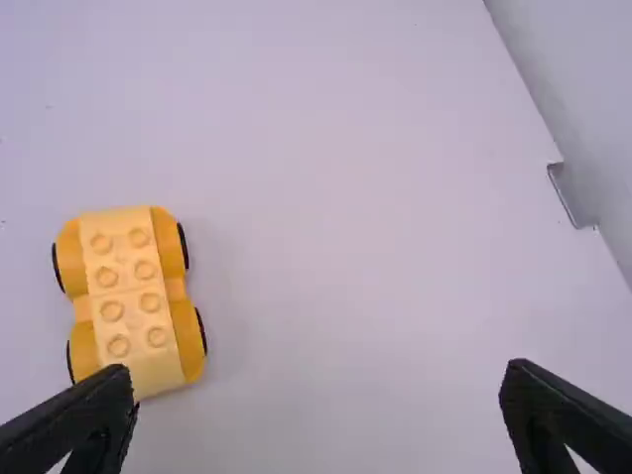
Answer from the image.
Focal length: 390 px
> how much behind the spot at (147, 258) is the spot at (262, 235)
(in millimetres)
63
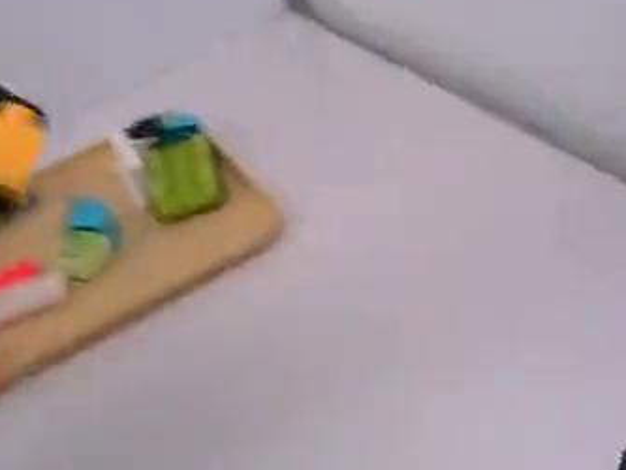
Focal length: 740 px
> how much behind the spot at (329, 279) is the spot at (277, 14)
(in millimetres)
379
